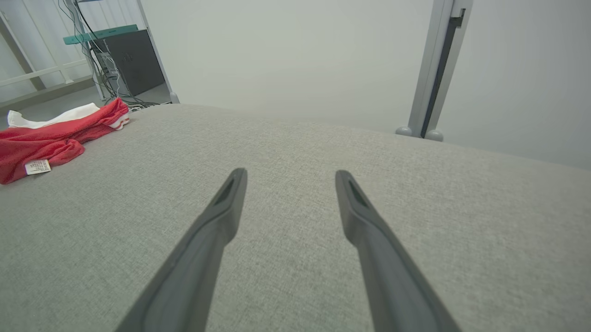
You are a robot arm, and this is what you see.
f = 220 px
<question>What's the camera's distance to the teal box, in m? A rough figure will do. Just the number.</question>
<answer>1.52</answer>
